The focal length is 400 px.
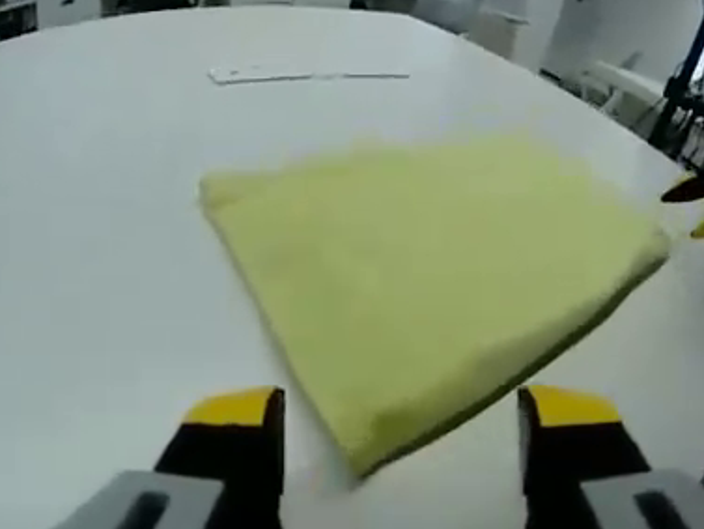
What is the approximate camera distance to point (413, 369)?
0.194 meters

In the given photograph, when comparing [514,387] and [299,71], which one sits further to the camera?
[299,71]

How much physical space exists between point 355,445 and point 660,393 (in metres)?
0.200

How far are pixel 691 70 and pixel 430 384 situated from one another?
0.993 m

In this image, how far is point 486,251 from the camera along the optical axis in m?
0.270

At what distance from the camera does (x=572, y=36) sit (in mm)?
3721

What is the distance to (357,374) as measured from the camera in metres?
0.188

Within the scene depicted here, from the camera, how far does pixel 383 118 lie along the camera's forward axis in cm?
41.7

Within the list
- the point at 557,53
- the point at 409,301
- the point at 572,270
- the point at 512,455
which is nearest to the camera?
the point at 512,455

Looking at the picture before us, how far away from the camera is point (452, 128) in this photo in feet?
1.406

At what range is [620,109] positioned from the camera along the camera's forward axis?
1900 millimetres

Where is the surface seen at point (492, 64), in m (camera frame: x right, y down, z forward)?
(0.311, -0.451, 0.768)

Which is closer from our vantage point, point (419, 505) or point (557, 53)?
point (419, 505)

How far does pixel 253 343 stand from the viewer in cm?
19.3

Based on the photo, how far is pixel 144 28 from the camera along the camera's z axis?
0.624 m

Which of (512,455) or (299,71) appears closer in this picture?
(512,455)

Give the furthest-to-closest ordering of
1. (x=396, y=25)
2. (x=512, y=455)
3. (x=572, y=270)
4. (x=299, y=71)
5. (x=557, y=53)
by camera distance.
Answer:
(x=557, y=53) > (x=396, y=25) > (x=299, y=71) > (x=572, y=270) > (x=512, y=455)

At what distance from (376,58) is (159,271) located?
552 mm

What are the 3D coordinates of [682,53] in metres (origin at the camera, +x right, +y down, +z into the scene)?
(3.529, -2.220, 2.644)

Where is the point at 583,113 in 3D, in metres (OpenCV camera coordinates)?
(0.455, -0.294, 0.639)

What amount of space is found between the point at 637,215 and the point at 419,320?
12.94 inches

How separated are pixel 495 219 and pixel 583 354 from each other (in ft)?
0.435

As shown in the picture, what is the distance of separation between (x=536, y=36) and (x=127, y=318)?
472.2 centimetres
